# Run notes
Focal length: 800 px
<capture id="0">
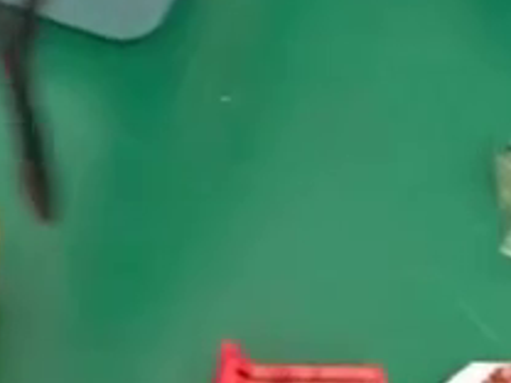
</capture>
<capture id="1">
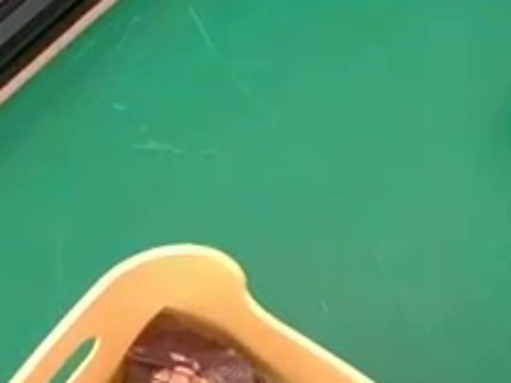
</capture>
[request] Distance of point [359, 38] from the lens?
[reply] about 308 millimeters
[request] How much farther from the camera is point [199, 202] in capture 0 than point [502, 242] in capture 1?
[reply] 89 millimeters
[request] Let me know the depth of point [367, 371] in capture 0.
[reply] about 312 millimeters
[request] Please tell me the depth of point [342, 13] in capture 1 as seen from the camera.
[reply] about 313 millimeters
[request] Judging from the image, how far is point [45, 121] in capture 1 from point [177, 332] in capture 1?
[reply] about 103 millimeters
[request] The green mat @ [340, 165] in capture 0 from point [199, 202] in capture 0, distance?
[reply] about 72 millimeters
